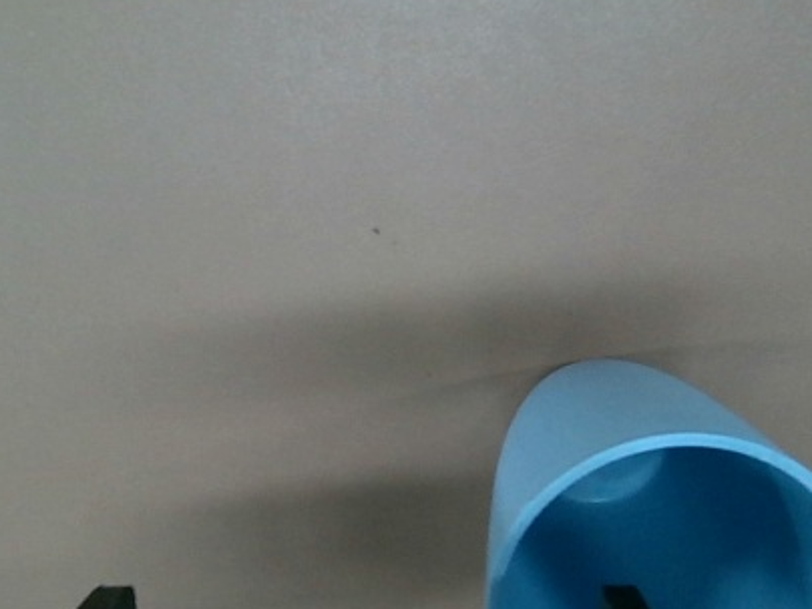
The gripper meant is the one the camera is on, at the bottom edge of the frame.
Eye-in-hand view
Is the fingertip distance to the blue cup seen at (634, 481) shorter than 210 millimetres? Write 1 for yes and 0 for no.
1

